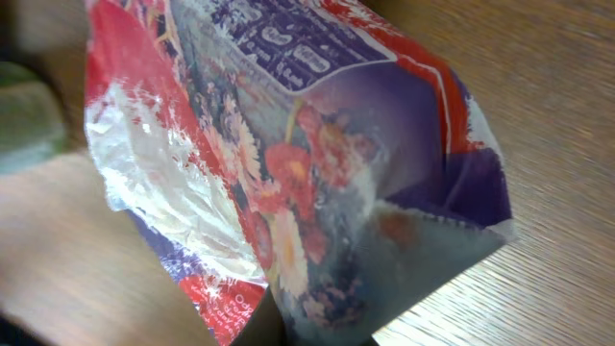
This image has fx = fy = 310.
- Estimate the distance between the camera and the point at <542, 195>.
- 130 mm
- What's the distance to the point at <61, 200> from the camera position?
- 256 mm
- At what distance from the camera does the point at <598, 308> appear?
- 140 mm
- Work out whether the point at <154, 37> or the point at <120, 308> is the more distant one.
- the point at <120, 308>
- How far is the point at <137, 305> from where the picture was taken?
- 276 mm
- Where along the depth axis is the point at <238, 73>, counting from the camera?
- 67 mm
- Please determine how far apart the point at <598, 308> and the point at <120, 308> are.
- 346 mm
